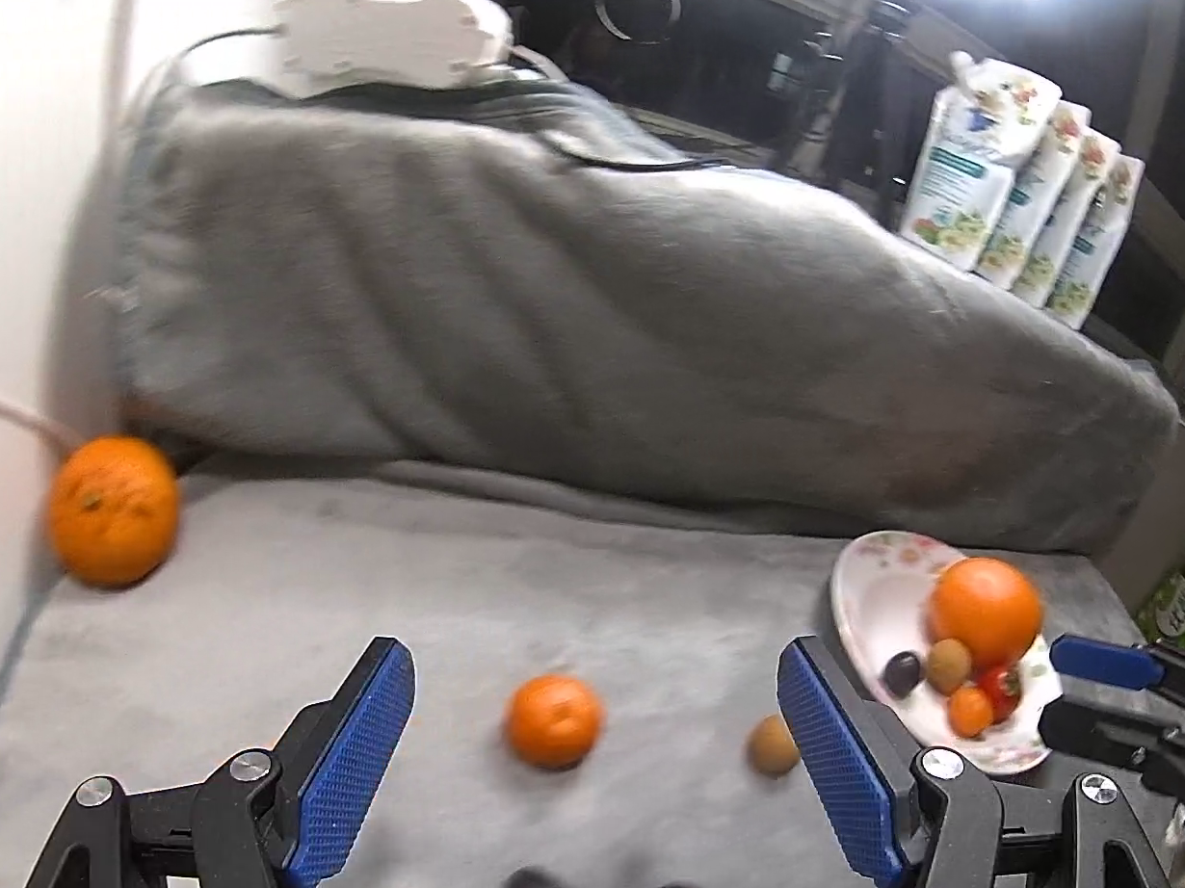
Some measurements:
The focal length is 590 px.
Prompt: Compute the depth of the brown fruit @ (773,744) in camera coordinates.
Response: About 23.0 cm from the camera.

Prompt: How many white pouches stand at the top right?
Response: There are four white pouches at the top right.

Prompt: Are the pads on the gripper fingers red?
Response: No, the pads on the gripper fingers are blue.

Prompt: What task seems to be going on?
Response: The robot seems to be picking up fruit and putting it on the plate.

Prompt: Does the small mandarin @ (556,720) measure less than 8.9 cm from side to side? True or false?
Response: True.

